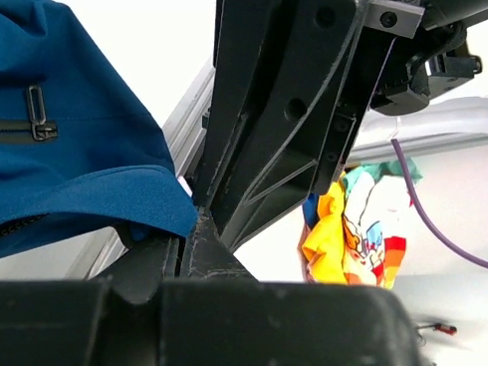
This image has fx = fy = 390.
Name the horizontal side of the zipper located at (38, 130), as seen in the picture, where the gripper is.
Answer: right
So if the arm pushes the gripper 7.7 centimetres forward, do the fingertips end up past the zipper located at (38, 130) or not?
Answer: No.
